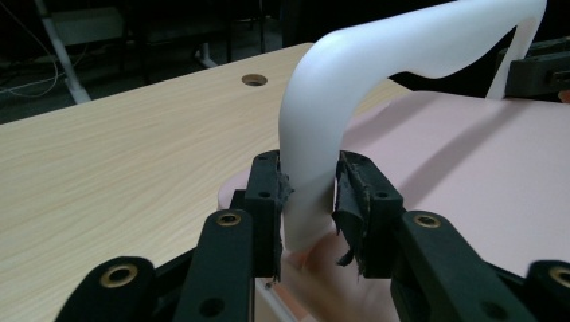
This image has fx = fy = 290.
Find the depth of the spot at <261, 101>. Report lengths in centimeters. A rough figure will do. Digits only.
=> 51
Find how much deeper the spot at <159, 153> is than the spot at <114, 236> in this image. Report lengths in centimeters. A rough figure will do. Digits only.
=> 9
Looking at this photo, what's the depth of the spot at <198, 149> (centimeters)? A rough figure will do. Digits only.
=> 41
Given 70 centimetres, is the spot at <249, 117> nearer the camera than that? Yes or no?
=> Yes
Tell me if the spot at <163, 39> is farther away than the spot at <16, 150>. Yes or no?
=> Yes
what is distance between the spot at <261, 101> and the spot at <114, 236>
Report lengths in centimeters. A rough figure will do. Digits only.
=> 31
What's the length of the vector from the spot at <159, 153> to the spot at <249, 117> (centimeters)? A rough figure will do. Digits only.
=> 15
